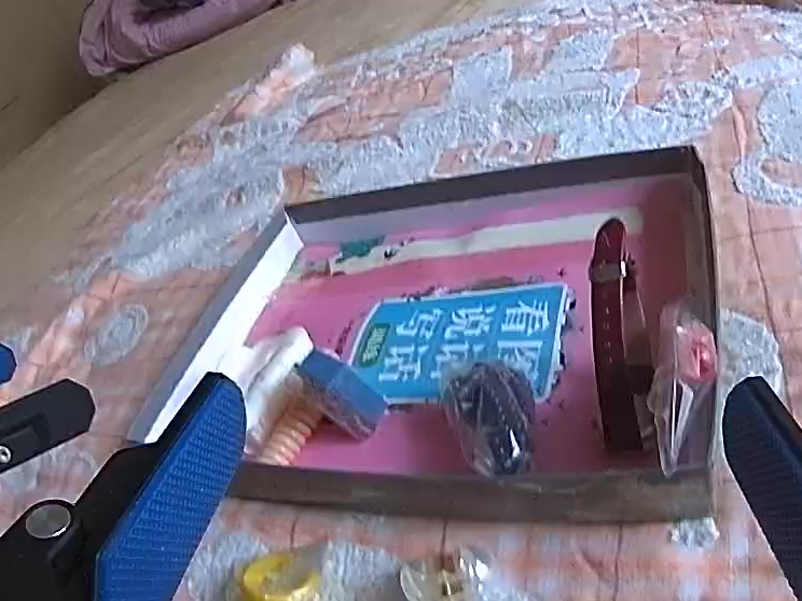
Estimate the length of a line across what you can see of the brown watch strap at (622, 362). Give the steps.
True size ≈ 10.0 cm
Edge pixels: (607, 220), (633, 453)
Size in the image = √((633 - 607)² + (453 - 220)²) = 234 px
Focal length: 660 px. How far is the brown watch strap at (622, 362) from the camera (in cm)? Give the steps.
Distance from the camera = focal length · true size / size in the image = 660 · 10.0 / 234 = 28.2 cm
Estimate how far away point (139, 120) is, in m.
1.101
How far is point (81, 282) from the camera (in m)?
0.590
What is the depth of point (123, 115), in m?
1.186
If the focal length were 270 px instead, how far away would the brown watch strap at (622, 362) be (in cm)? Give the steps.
Distance from the camera = focal length · true size / size in the image = 270 · 10.0 / 234 = 11.5 cm
